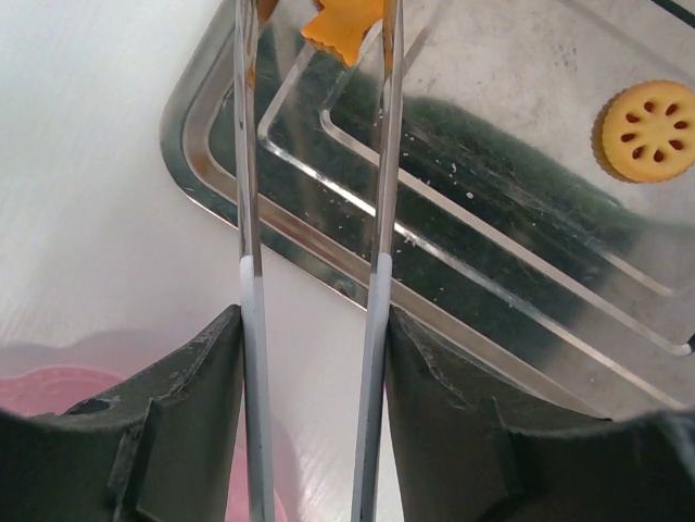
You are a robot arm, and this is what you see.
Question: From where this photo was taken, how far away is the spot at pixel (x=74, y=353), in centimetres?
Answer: 25.1 cm

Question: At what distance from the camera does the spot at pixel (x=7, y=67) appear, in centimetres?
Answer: 22.9 cm

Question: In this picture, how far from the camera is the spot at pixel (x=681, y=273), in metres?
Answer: 0.238 m

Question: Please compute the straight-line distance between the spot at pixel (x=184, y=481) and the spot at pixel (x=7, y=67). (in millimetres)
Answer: 253 mm

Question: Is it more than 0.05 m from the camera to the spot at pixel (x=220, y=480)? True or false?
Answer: true

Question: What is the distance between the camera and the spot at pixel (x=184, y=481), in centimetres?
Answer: 7.5 cm

